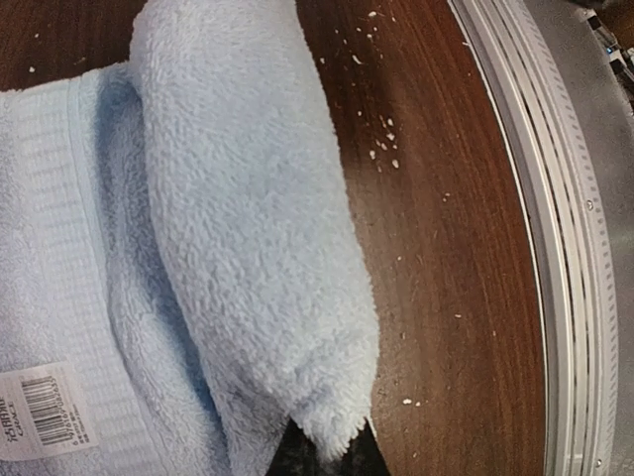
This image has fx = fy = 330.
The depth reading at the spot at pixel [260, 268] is 0.077 m.
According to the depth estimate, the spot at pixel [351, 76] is 0.157 m from the camera.
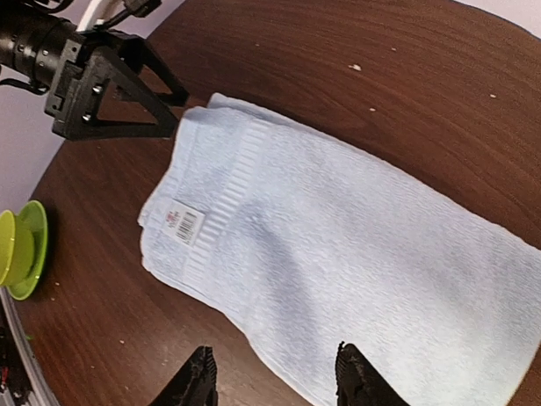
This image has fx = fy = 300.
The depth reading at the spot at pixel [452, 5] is 0.256 m.
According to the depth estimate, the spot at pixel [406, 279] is 0.179 m from the camera.
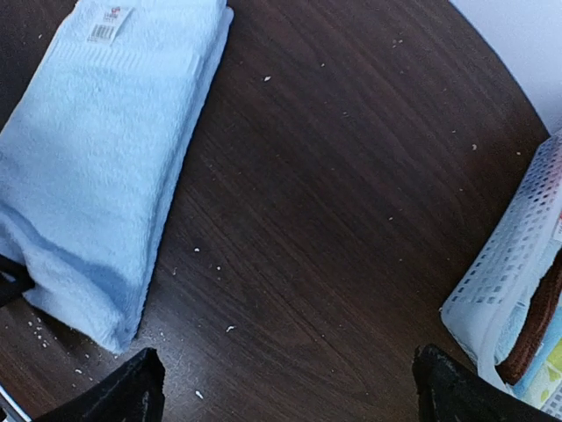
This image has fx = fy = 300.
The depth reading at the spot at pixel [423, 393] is 0.082 m.
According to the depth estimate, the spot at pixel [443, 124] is 0.264 m from the camera.
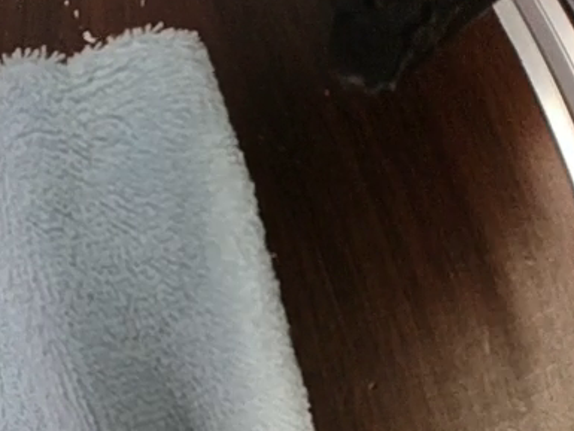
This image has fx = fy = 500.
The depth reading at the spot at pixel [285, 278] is 0.109 m.
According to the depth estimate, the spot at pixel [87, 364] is 0.087 m from the camera.
